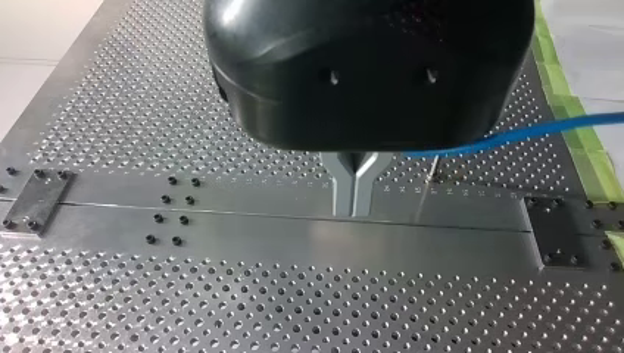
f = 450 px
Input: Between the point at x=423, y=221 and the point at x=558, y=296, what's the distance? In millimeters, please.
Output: 163 millimeters
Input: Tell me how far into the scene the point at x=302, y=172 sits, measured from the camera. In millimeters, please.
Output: 591 millimeters
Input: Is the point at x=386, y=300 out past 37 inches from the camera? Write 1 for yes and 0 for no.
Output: 0
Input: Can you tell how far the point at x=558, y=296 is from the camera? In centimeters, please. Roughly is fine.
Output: 48 centimeters
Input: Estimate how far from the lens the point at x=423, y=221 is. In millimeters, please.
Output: 543 millimeters
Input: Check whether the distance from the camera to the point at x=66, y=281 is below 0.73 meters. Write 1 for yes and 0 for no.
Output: 1
